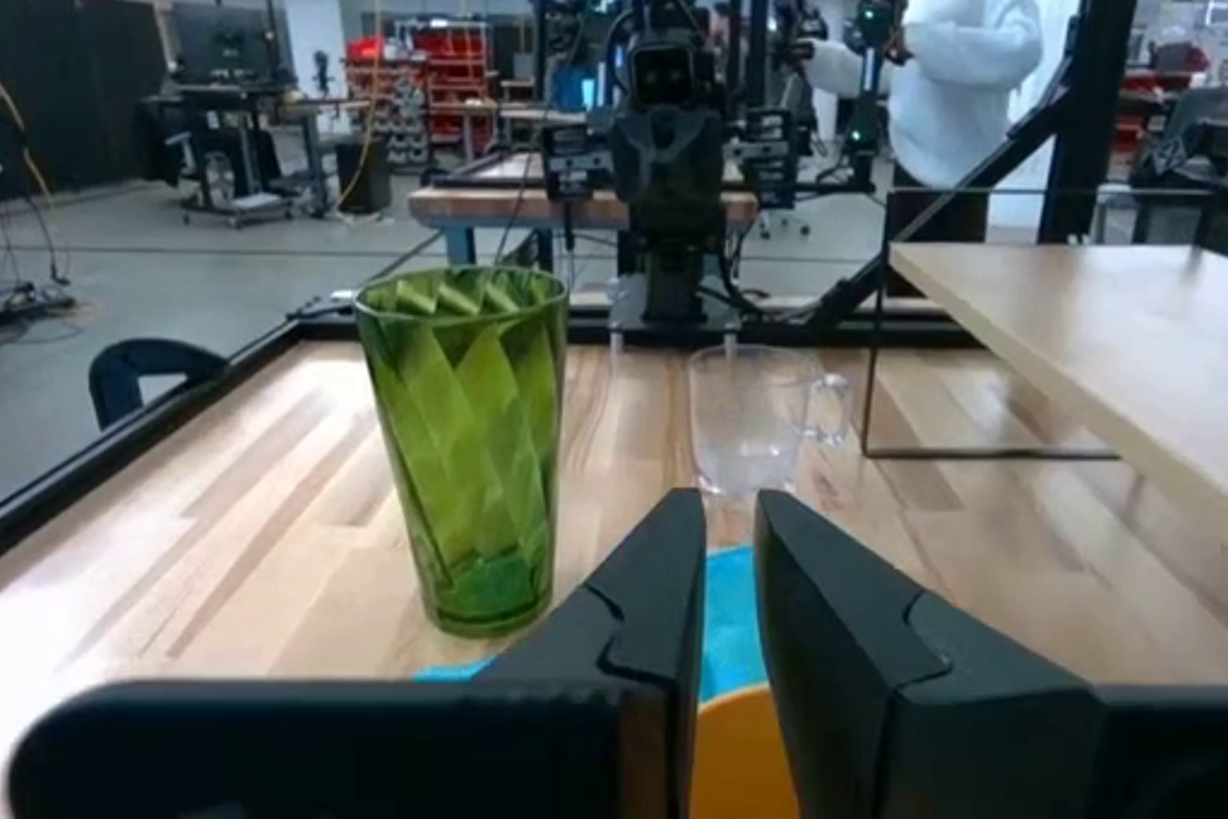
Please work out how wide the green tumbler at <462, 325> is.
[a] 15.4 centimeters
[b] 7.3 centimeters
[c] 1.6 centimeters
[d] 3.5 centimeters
b

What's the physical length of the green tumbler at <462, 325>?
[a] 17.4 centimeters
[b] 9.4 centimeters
a

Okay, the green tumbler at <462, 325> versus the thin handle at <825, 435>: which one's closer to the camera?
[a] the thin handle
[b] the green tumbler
b

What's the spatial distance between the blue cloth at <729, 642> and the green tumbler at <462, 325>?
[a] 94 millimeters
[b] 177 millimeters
b

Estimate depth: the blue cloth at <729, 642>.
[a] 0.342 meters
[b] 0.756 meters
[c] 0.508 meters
a

